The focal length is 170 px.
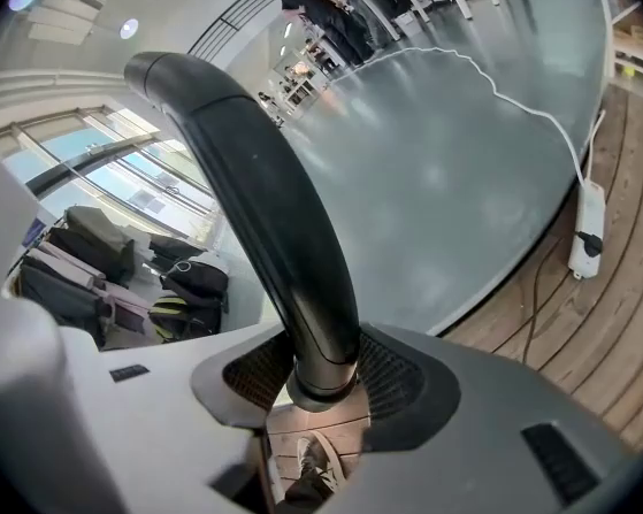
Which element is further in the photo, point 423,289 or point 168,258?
point 168,258

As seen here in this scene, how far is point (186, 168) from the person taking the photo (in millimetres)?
3101

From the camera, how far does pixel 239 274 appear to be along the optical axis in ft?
3.427

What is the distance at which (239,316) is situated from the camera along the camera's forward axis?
0.802 m

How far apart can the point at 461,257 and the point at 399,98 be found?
0.850 metres

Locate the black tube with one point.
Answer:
(266, 181)

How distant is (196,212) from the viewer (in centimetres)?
263.2

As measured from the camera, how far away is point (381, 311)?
348 millimetres

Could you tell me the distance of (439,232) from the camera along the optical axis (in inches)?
12.33

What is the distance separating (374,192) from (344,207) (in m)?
0.119

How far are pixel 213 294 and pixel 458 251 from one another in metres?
1.270

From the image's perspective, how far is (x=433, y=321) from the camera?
0.879 ft

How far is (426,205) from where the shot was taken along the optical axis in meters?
0.356

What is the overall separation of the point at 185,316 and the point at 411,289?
3.642 feet

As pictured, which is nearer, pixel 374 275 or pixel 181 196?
pixel 374 275

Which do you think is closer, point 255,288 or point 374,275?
point 374,275

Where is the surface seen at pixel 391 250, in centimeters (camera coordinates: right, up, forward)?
(16.3, 1.5, 38.5)

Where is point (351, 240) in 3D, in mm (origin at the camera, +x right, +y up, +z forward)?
(86, 46, 491)
